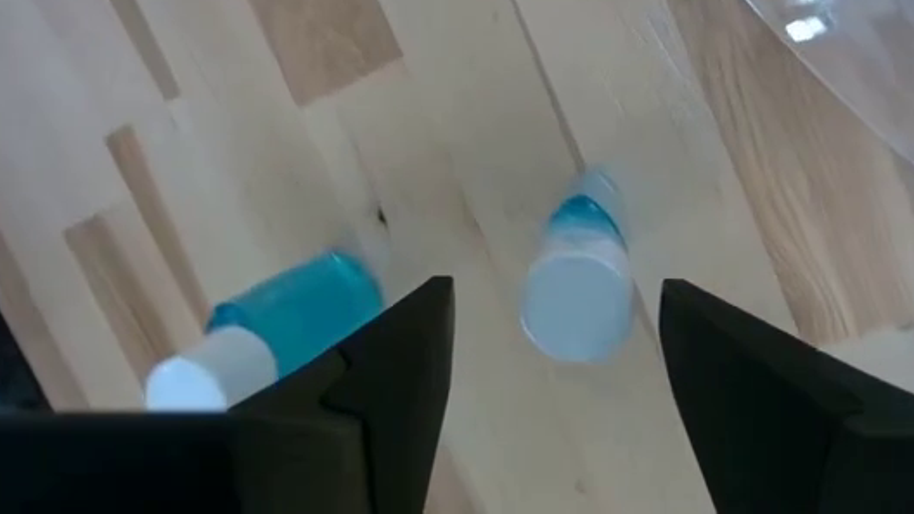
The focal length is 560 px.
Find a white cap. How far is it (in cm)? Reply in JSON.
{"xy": [201, 381], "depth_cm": 13.2}
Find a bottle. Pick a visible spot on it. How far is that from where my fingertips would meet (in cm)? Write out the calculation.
Where the fingertips would meet: at (558, 300), depth ~ 10.9 cm
Bottle: at (575, 317), depth ~ 10.8 cm
Forward = object depth - fingertip depth = 10.8 - 10.9 = -0.1 cm
Right of the fingertips ~ 0.3 cm
Down from the fingertips ~ 0.3 cm
Distance = sqrt(forward**2 + right**2 + down**2) = sqrt((-0.1)**2 + 0.3**2 + 0.3**2) = 0.4 cm
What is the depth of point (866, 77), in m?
0.17
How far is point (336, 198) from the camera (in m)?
0.21
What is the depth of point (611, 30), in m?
0.18
